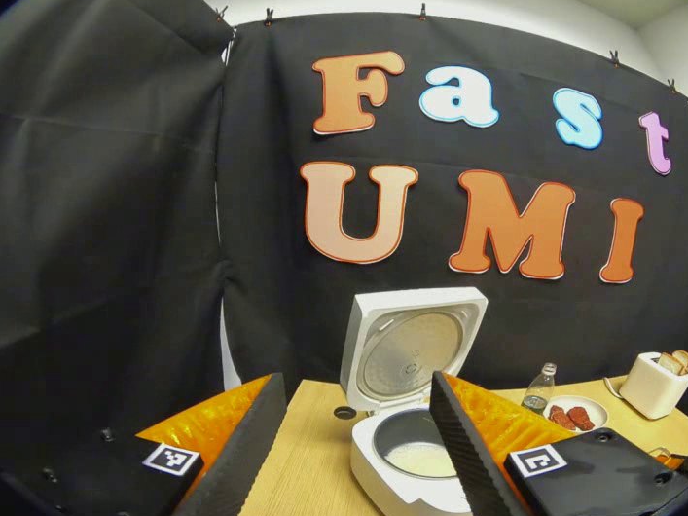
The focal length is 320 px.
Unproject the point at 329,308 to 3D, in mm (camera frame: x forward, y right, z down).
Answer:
(938, -45, 174)

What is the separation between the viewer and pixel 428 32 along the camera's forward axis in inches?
28.48

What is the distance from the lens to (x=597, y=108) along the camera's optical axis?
64.0 centimetres

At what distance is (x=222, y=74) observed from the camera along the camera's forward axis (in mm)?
827

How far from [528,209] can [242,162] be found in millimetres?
871

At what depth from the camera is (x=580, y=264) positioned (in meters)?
0.735

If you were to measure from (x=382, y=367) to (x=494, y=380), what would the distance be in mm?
620

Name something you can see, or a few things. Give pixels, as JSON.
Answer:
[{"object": "white rice cooker", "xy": [406, 501]}]

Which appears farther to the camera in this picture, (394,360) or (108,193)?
(108,193)

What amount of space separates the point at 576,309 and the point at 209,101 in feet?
4.483

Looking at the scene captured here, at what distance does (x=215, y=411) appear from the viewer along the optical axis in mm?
108

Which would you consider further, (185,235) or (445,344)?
(185,235)

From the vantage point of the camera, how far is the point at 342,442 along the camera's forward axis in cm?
59.0

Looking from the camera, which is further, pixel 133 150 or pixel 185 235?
pixel 185 235

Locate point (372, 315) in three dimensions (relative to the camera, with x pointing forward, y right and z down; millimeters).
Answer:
(389, 36, 84)

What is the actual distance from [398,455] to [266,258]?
0.737m

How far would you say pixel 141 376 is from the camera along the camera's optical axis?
0.602 m

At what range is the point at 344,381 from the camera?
45.1cm
